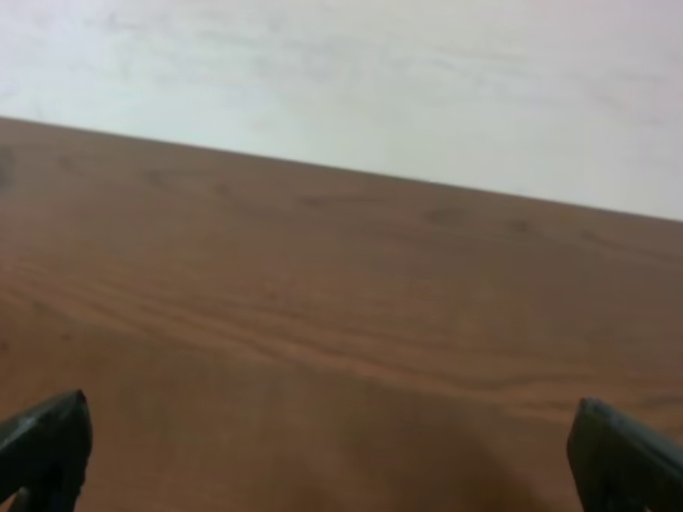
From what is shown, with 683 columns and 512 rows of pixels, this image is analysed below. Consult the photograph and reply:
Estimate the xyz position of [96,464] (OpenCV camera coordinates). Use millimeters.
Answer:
(-133, 114, 260)

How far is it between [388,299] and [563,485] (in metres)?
0.18

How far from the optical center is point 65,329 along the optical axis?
1.124 ft

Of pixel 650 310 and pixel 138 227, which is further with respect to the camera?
pixel 138 227

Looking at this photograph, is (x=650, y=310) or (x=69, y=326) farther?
(x=650, y=310)

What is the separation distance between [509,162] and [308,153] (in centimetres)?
24.6

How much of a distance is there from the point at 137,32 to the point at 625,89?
1.844 ft

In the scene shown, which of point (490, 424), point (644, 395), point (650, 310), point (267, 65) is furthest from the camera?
point (267, 65)

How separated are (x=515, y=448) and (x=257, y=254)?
26.3 centimetres

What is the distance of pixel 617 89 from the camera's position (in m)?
0.52

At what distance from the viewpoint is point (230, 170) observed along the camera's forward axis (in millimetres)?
593

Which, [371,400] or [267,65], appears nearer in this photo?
[371,400]

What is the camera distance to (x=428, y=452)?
286mm

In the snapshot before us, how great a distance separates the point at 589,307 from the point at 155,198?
43.5cm

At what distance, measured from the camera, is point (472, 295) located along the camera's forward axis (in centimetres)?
42.1

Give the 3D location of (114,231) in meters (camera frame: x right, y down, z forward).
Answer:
(-0.215, -0.023, 0.455)

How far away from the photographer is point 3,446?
70mm

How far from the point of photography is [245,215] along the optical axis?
50.4cm

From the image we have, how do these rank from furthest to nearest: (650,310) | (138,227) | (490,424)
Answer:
(138,227) → (650,310) → (490,424)

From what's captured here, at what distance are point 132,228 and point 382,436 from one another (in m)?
0.31

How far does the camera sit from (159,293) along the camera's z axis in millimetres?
386

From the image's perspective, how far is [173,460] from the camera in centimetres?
26.7

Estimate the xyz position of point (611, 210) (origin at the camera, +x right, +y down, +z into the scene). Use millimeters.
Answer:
(322, -54, 585)
